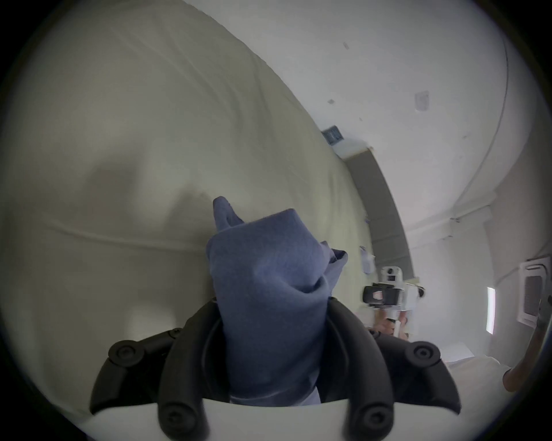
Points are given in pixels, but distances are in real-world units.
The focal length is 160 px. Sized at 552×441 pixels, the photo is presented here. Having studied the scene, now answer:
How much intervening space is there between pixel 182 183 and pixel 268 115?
30.3 centimetres

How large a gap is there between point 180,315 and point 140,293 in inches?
1.50

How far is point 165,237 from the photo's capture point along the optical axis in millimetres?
120

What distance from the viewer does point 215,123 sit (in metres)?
0.20

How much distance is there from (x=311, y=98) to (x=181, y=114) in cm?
106.8

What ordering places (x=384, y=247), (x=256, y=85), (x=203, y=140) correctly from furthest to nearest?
(x=384, y=247), (x=256, y=85), (x=203, y=140)

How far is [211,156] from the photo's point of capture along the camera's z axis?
0.18 meters

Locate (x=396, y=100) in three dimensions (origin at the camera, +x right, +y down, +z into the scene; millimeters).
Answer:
(910, -910, 777)

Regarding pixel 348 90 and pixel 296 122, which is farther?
pixel 348 90

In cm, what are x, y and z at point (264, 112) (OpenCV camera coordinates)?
(-2.8, -25.5, 32.8)

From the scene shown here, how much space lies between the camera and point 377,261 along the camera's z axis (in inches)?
40.43

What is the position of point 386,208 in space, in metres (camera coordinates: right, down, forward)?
(0.869, -0.097, 1.101)

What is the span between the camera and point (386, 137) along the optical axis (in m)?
1.13

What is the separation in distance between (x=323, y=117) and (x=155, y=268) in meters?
1.30

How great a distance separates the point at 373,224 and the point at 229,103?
1253 millimetres

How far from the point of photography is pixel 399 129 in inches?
39.98

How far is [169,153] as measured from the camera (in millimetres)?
135

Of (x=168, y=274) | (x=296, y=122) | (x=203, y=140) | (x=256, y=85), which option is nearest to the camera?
(x=168, y=274)

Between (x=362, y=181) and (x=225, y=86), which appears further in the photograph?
(x=362, y=181)

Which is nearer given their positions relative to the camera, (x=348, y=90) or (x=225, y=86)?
(x=225, y=86)

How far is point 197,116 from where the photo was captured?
0.566 feet

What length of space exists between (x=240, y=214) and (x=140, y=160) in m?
0.13

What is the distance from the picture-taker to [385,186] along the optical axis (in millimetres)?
1150
